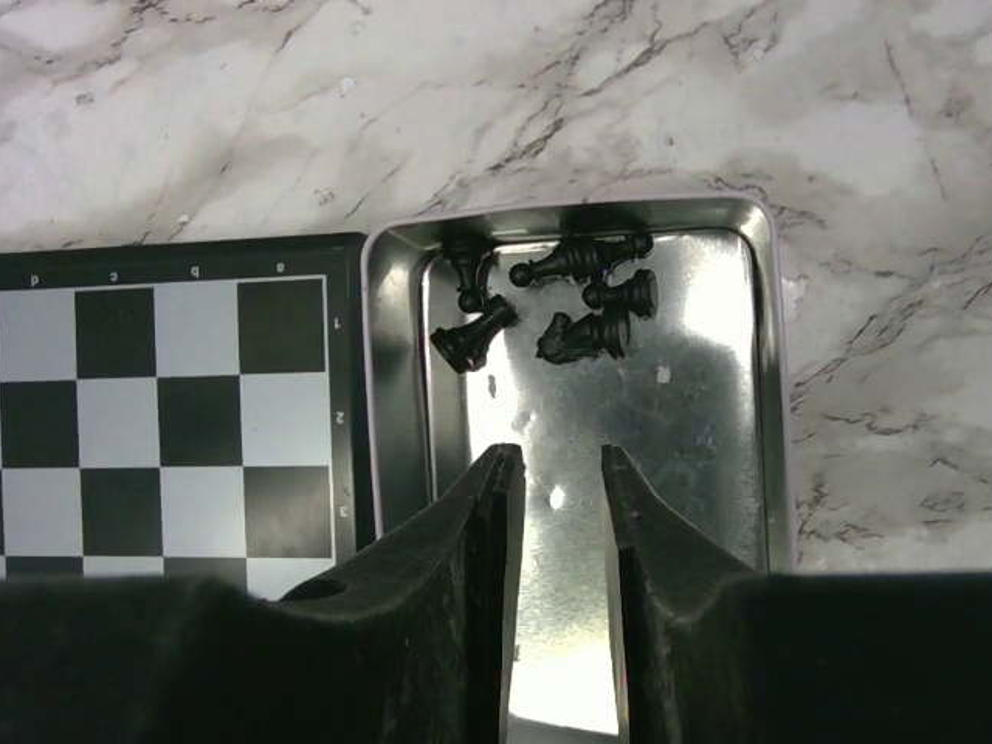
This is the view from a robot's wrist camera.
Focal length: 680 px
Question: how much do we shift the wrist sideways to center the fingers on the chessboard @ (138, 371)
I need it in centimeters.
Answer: Estimate: 15.1 centimetres to the left.

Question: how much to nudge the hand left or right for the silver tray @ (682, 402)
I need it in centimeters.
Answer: Best guess: 3.8 centimetres to the right.

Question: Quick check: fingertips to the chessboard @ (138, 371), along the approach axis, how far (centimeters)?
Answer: Close to 7.1 centimetres.

